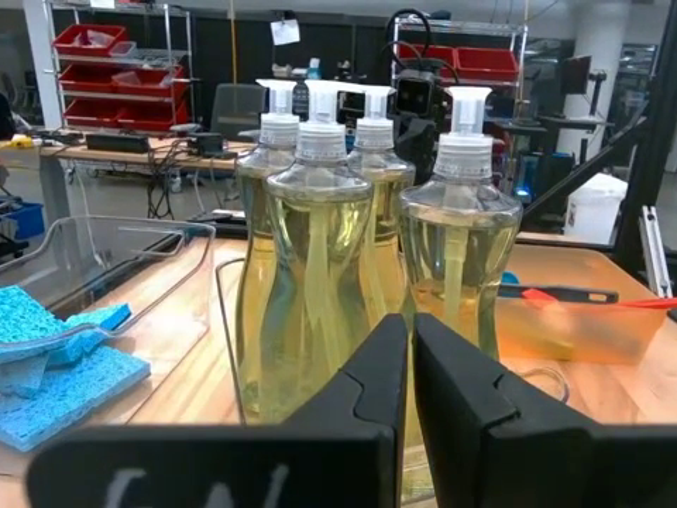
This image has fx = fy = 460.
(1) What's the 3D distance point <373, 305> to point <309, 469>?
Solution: 25.9 centimeters
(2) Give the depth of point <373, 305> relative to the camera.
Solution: 29.2 centimeters
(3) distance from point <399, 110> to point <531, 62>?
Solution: 432.3 centimeters
